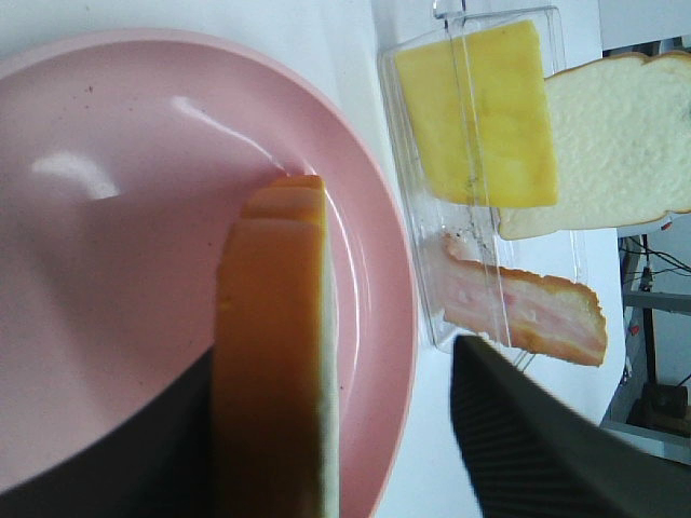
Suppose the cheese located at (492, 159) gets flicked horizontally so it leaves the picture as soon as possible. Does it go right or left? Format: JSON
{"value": "right"}
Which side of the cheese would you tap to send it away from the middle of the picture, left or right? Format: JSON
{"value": "left"}
